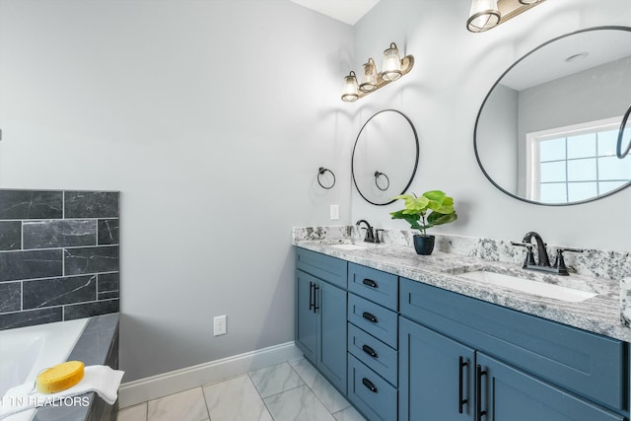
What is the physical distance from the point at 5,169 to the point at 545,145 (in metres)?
2.63

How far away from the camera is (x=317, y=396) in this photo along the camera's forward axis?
1.84 meters

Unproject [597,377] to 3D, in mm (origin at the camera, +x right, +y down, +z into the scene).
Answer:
(701, 414, 731)

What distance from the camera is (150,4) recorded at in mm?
1811

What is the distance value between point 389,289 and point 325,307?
24.8 inches

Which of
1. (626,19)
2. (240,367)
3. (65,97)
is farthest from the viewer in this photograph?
(240,367)

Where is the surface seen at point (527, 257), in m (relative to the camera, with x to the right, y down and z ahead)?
(0.95, 0.21, 1.31)

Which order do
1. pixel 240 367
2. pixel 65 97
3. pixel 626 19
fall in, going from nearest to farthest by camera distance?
pixel 626 19 → pixel 65 97 → pixel 240 367

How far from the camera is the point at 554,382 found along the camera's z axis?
815mm

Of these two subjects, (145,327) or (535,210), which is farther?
(145,327)

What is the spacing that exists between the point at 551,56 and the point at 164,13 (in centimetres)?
214

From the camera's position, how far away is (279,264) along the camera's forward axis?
2.25 meters

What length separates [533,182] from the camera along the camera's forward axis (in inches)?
53.6

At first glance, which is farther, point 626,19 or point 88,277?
point 88,277

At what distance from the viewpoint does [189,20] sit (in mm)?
1917

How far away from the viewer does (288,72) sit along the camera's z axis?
2.27 m

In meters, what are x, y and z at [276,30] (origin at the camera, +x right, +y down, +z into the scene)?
(-0.29, -1.36, 2.22)

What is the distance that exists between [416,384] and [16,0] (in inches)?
107

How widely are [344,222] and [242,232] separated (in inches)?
35.1

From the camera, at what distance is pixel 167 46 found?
1.86 metres

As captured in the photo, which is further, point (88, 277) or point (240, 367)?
point (240, 367)

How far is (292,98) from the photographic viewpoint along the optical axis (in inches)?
89.8

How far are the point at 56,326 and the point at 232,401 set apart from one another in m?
1.04
